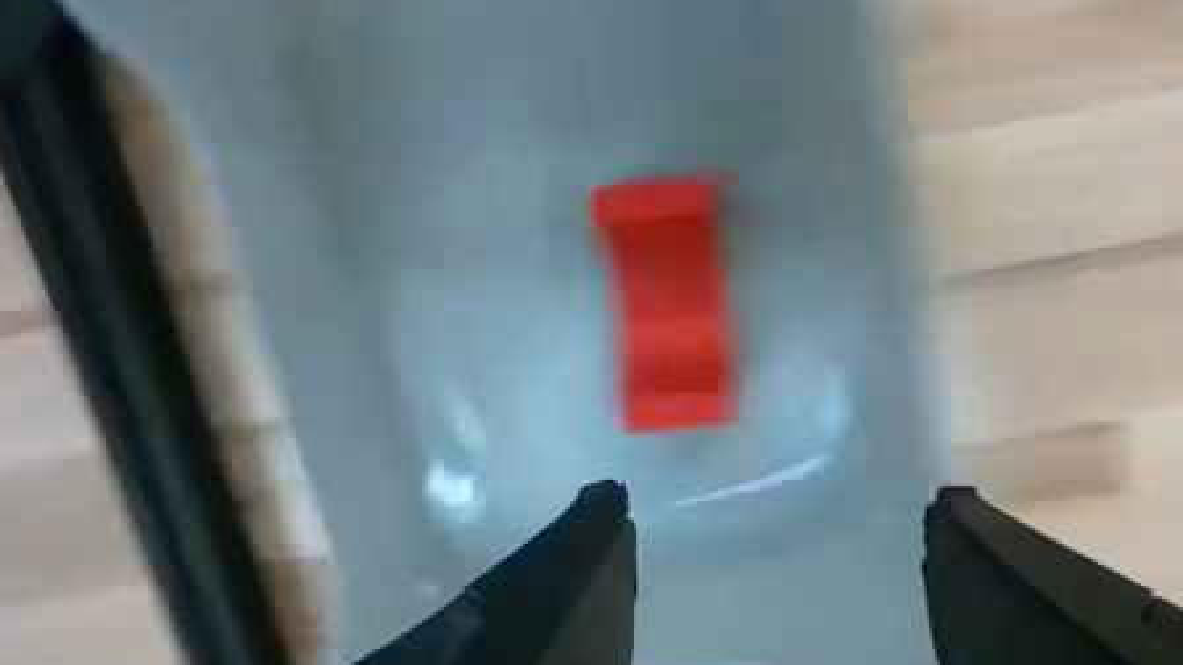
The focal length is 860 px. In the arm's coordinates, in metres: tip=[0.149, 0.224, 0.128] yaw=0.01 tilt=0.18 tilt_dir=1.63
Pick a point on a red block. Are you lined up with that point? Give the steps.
Red block: pixel (669, 307)
Spot straight below the gripper: (747, 360)
Error right in the picture ≈ -0.020 m
Error up in the picture ≈ 0.016 m
Picture right, in the arm's axes = (cos(yaw), sin(yaw)) = (cos(0.01), sin(0.01)) = (1.000, 0.010)
Picture up, in the arm's axes = (-sin(yaw), cos(yaw)) = (-0.010, 1.000)
Move = error right * picture right + error up * picture up = -0.020 * (1.000, 0.010) + 0.016 * (-0.010, 1.000) = (-0.020, 0.016) m
Goal = tip + move = (0.149, 0.224) + (-0.020, 0.016) = (0.129, 0.240) m
Length of the move = sqrt((-0.020)^2 + 0.016^2) = 0.026 m
Lined up (within 0.02 m)? 0.026 >= 0.02, so no
